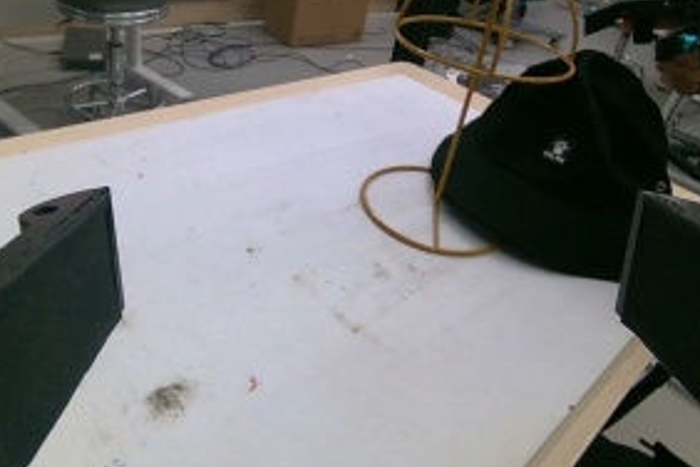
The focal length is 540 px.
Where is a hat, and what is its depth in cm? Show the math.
Position in the image: (549, 165)
Edge pixels: (511, 252), (624, 64)
Size in the image = √((624 - 511)² + (252 - 64)²) = 219 px
Actual size ≈ 22.6 cm
Depth = focal length · actual size / size in the image = 540 · 22.6 / 219 = 55.7 cm
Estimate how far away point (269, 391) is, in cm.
35.5
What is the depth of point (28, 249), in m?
0.07
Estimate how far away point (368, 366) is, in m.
0.38
